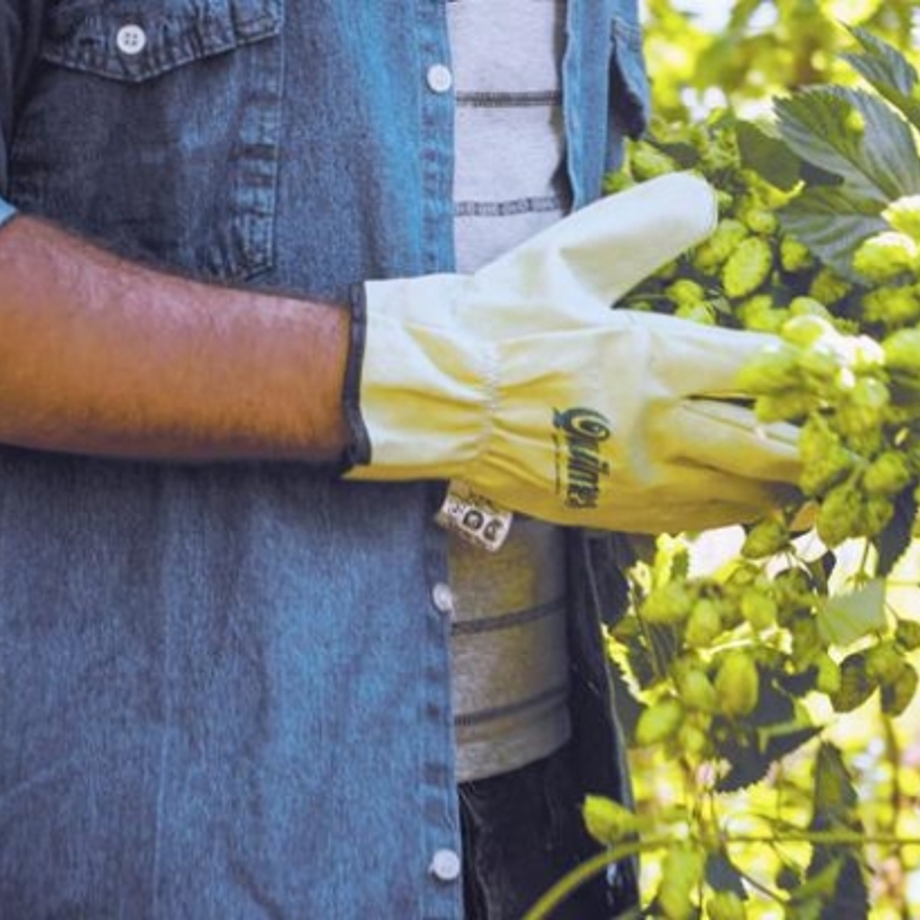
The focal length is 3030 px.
For the log: distance between the glove cuff at pixel (354,385) and the yellow rubber glove at pixel (570,379) (feet)? Answer in JSON.
Answer:
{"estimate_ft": 0.4}
The yellow rubber glove at pixel (570,379) is how far from the camera (feet)? Answer in JSON.
Answer:
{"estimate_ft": 5.1}
At what distance from the camera does the glove cuff at pixel (354,385) appear (feet)? Answer in JSON.
Answer:
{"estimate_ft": 5.1}
Distance of the spot at (246,657) from the lens (feet)? Answer in JSON.
Answer:
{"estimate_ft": 5.1}
Estimate the camera's range to the spot at (259,552). (in feet) Answer in JSON.
Answer:
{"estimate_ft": 5.1}
Quick check: how far is the spot at (259,552) from the spot at (572,239) (feet)? Answer in JSON.
Answer:
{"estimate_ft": 0.8}
Give me the range from the camera to the spot at (572,239). (in feet) Answer in JSON.
Answer:
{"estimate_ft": 5.2}
Camera distance of the spot at (374,718) (feet)? Answer in JSON.
Answer:
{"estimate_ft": 5.2}
